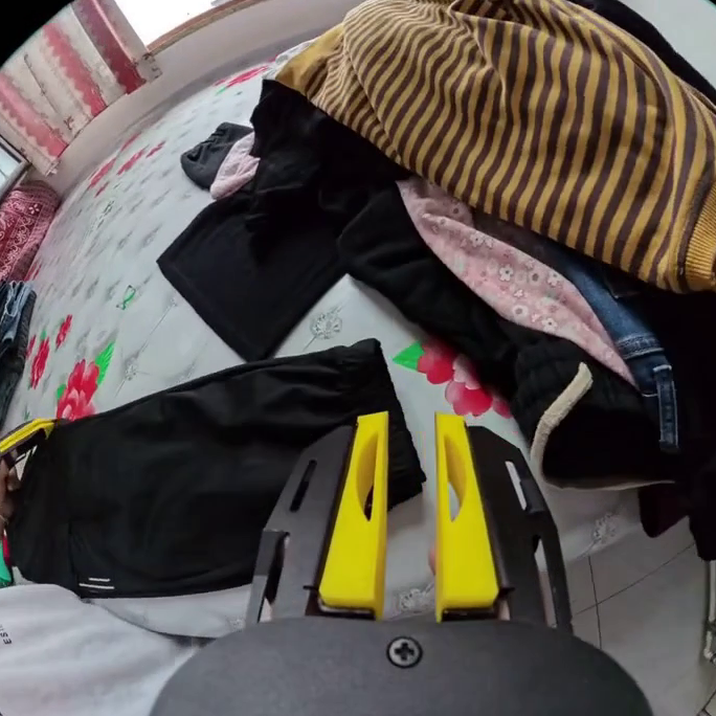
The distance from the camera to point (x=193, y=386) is 29.7 centimeters.
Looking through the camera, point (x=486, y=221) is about 23.5 centimeters away.
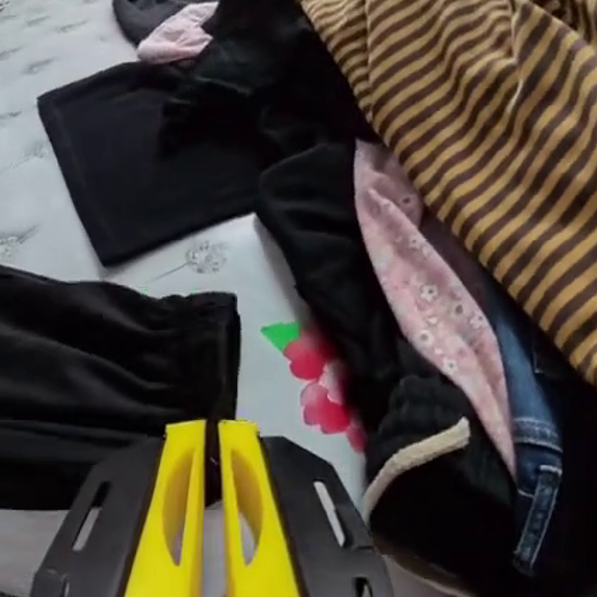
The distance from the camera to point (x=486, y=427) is 21.6 centimeters.
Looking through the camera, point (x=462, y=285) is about 27.0 centimeters away.
